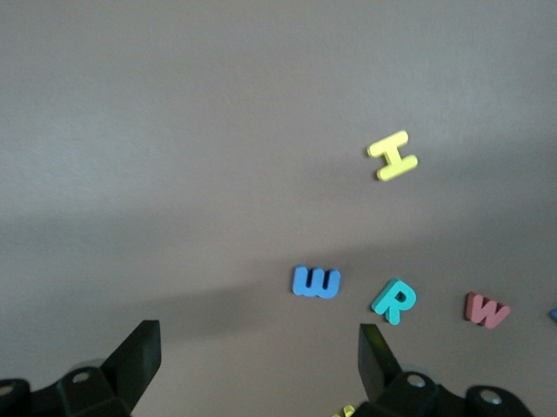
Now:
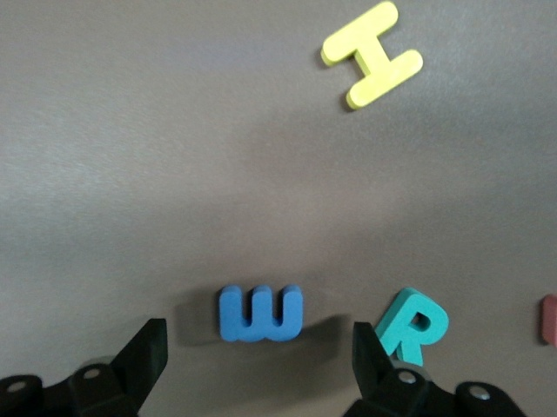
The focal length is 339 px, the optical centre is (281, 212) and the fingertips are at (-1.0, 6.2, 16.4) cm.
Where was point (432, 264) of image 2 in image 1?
[411, 266]
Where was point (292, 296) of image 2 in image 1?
[334, 274]
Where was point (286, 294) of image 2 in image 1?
[331, 272]
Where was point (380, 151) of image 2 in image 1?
[390, 202]
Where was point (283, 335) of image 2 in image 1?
[326, 295]
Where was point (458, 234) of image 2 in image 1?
[426, 252]
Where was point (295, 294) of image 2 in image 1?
[336, 273]
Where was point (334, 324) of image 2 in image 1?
[354, 292]
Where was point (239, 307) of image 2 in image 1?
[305, 276]
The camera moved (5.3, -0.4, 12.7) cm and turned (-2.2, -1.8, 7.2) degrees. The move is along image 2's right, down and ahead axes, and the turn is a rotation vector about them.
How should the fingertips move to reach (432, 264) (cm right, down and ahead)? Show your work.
Match in image 1: (411, 266)
Lens distortion: small
Without the rotation = (411, 266) rotated by (2.2, 1.8, -7.2) degrees = (428, 236)
Shift in y = 236 - 264 = -28 px
Pixels from centre = 236 - 212 = 24 px
Depth = (focal length * move down - pixels from centre * move ahead) / shift = (339 * (-0.4) - 24 * 12.7) / (-28) = (-135.6 - 304.8) / (-28) = -440.4 / (-28) = 15.7 cm
Right of the camera = (x - centre x) * depth / focal length = (432 - 281) * 15.7 / 339 = 7.0 cm
Down from the camera = (y - centre y) * depth / focal length = (264 - 212) * 15.7 / 339 = 2.4 cm
From the fingertips = (right, down, depth) - fingertips = (7.0, 2.4, 15.7) - (-1.0, 6.2, 16.4) = (8.0, -3.8, -0.7) cm
Is that point where the fingertips would close? no
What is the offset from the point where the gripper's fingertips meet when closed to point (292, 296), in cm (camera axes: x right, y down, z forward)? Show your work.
Match in image 1: (334, 274)
Lens distortion: small
Without the rotation = (334, 274) rotated by (2.2, 1.8, -7.2) degrees = (351, 253)
Shift in x = 351 - 292 = 59 px
Pixels from centre = 351 - 281 = 70 px
Depth = (focal length * move right - pixels from centre * move ahead) / shift = (339 * 5.3 - 70 * 12.7) / 59 = (1796.7 - 889) / 59 = 907.7 / 59 = 15.4 cm
Right of the camera = (x - centre x) * depth / focal length = (292 - 281) * 15.4 / 339 = 0.5 cm
Down from the camera = (y - centre y) * depth / focal length = (296 - 212) * 15.4 / 339 = 3.8 cm
From the fingertips = (right, down, depth) - fingertips = (0.5, 3.8, 15.4) - (-1.0, 6.2, 16.4) = (1.5, -2.4, -1.0) cm
Is that point where the fingertips would close? no
